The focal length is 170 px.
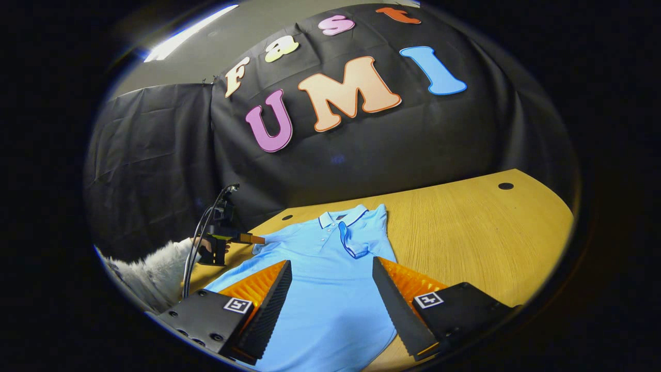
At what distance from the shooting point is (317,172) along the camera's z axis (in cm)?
71.7

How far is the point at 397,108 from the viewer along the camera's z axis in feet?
1.593

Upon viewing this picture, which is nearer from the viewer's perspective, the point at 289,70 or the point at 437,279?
the point at 437,279

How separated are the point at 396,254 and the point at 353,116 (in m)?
0.544

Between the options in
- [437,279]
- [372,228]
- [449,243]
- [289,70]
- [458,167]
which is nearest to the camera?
[437,279]

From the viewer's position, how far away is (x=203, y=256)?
29.3 cm

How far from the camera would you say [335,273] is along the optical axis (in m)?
0.279

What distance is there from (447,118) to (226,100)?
1.191 m

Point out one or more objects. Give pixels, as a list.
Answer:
- fuzzy white sleeve (150,274)

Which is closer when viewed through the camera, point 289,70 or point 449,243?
point 449,243

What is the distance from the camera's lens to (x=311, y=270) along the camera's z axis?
0.303 meters

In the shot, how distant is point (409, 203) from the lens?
0.468 meters

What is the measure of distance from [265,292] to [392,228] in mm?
352

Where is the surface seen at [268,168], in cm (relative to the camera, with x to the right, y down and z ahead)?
(-32.7, -13.0, 80.8)

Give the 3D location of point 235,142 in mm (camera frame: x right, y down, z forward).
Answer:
(-562, -322, 808)

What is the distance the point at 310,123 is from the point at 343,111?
15.5 cm

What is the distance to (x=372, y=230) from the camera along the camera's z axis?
1.232 ft

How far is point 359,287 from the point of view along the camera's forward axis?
224mm
